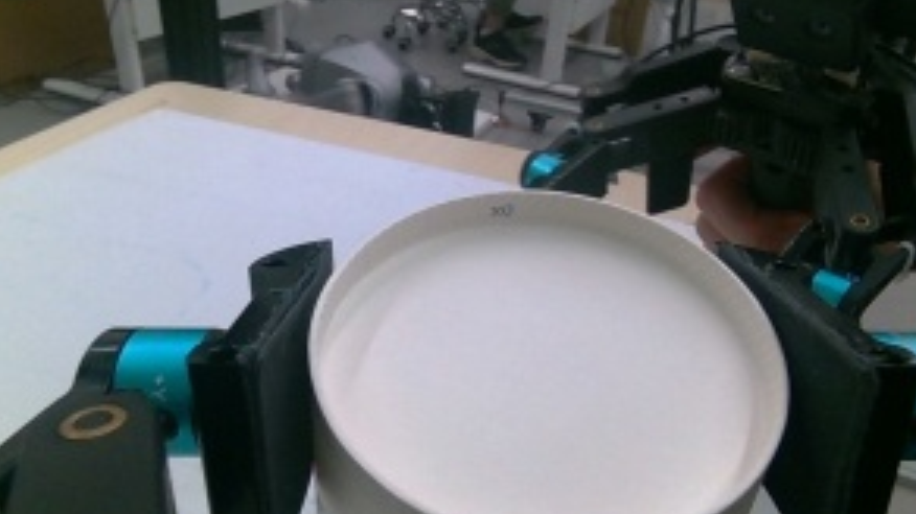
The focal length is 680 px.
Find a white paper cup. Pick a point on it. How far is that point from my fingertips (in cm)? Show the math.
Where the fingertips would meet: pixel (519, 329), depth ~ 11.4 cm
White paper cup: pixel (547, 355), depth ~ 8.9 cm
Ahead = object depth - fingertip depth = 8.9 - 11.4 = -2.5 cm
Right of the fingertips ~ 0.2 cm
Down from the fingertips ~ 0.2 cm
Straight-line distance = sqrt(ahead**2 + right**2 + down**2) = sqrt((-2.5)**2 + 0.2**2 + 0.2**2) = 2.5 cm
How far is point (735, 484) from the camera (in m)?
0.07
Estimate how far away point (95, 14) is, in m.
2.36
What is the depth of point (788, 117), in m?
0.22
